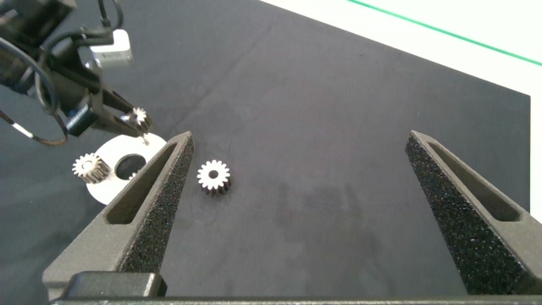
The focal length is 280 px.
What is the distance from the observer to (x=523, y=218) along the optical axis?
0.077 metres

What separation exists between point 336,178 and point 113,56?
15.23 inches

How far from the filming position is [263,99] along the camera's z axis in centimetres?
55.8

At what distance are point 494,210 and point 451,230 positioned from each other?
0.014m

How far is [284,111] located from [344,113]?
119mm

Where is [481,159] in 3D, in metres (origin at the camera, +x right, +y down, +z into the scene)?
(0.388, 0.013, 0.512)

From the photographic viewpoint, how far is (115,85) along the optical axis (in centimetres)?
55.8

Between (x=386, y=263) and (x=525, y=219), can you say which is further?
(x=386, y=263)

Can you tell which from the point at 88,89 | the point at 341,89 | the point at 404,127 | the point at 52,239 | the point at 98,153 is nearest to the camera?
the point at 88,89

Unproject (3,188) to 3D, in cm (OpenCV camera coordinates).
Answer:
(-43.0, 5.7, 43.5)

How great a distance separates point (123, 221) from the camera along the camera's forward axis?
0.273 ft

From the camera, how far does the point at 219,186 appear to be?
436 mm

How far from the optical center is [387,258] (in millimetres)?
410

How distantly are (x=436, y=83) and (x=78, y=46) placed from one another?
2.167ft

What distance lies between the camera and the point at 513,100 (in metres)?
0.595

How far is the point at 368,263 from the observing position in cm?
40.6

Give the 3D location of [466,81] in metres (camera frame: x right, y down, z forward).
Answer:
(0.433, -0.161, 0.617)

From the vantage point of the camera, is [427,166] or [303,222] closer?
[427,166]

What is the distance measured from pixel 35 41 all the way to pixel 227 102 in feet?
0.986

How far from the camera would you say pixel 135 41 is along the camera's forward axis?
631 mm

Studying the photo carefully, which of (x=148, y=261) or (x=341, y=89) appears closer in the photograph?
(x=148, y=261)

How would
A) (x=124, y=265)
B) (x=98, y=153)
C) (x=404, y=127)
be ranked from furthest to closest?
1. (x=404, y=127)
2. (x=98, y=153)
3. (x=124, y=265)

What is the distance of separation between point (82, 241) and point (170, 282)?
354mm
